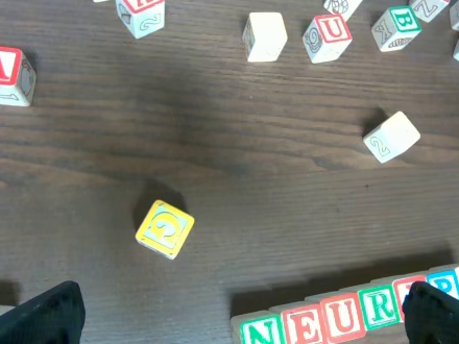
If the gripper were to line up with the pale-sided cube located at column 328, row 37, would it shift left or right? Right.
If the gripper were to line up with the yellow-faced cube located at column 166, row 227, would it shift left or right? Left.
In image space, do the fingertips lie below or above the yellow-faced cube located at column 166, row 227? Below.
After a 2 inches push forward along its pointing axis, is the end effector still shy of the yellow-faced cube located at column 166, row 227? Yes.
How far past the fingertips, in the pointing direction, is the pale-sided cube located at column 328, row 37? 10.3 inches.
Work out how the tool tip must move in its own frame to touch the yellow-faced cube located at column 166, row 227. 2.0 inches left; 2.2 inches down; 4.7 inches forward.
